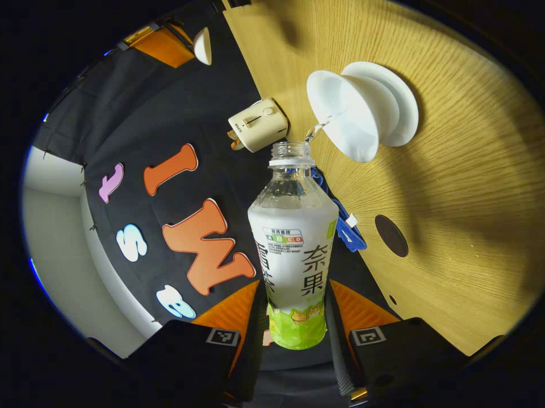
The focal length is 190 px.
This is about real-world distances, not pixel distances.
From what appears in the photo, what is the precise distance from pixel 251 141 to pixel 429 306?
65.4 cm

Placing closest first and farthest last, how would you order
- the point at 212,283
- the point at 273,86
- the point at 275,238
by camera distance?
the point at 275,238 → the point at 273,86 → the point at 212,283

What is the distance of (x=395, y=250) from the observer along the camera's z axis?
0.28 meters

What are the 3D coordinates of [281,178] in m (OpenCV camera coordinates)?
(0.005, -0.017, 0.102)

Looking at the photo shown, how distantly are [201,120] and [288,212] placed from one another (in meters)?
0.71

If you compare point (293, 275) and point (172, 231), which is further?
point (172, 231)

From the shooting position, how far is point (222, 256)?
64.1 cm

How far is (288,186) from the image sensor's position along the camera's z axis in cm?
9.9

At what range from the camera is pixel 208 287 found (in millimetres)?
635

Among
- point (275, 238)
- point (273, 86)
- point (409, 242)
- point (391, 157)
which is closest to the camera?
point (275, 238)

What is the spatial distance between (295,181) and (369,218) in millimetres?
288

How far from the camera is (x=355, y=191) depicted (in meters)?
0.32

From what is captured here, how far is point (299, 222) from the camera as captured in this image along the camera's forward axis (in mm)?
86

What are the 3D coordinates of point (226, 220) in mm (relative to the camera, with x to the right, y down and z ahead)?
(-172, 69, 654)

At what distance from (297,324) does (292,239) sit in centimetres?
8.5

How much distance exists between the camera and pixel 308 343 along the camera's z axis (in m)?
0.11

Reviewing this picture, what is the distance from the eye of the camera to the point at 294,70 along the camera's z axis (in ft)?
0.72

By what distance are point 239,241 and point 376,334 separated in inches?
24.13

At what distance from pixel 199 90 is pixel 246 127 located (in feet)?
1.07

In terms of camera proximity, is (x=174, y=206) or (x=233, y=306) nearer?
(x=233, y=306)

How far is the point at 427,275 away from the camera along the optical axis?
0.622 ft

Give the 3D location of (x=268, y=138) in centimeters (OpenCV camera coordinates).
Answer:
(-1.5, -22.6, 51.9)

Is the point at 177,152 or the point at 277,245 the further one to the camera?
the point at 177,152
